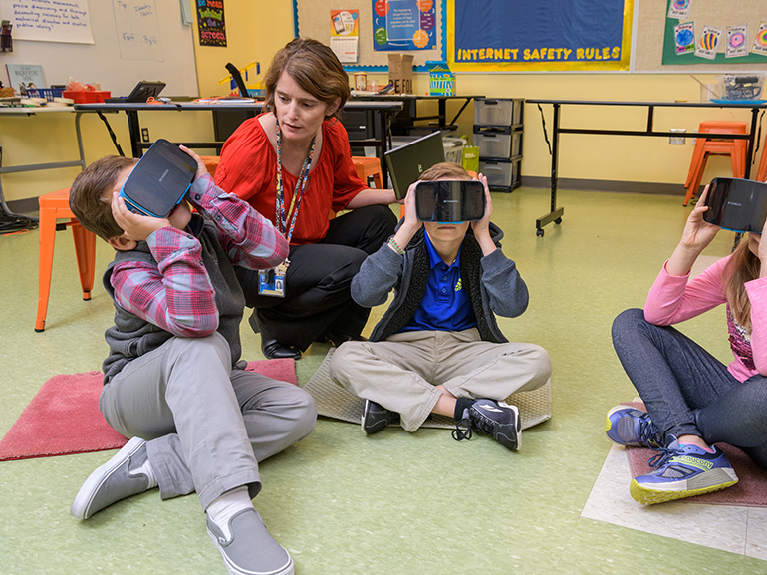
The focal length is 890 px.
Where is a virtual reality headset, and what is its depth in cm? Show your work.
Location: (158, 180)
Edges: (134, 212), (181, 151)
Size in pixels = sqrt((181 - 134)^2 + (212 - 151)^2) = 77 px
Actual size ≈ 15.1 cm
Depth = focal length * actual size / size in pixels = 890 * 15.1 / 77 = 174.5 cm
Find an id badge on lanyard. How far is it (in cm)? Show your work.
Location: (278, 273)
Edges: (270, 295), (312, 138)
Size in pixels = sqrt((312 - 270)^2 + (295 - 138)^2) = 163 px
Actual size ≈ 43.8 cm
Depth = focal length * actual size / size in pixels = 890 * 43.8 / 163 = 239.2 cm
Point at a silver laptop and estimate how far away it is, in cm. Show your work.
Location: (413, 160)
Edges: (392, 180), (441, 135)
Size in pixels = sqrt((441 - 392)^2 + (180 - 135)^2) = 67 px
Actual size ≈ 17.4 cm
Depth = focal length * actual size / size in pixels = 890 * 17.4 / 67 = 231.1 cm
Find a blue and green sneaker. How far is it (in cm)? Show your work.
Location: (682, 474)
Edges: (629, 487), (730, 464)
Size in pixels = sqrt((730 - 629)^2 + (487 - 464)^2) = 104 px
Actual size ≈ 20.6 cm
Depth = focal length * actual size / size in pixels = 890 * 20.6 / 104 = 176.3 cm
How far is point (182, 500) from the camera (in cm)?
181.3
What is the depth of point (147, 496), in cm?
182.2
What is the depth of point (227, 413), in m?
1.680
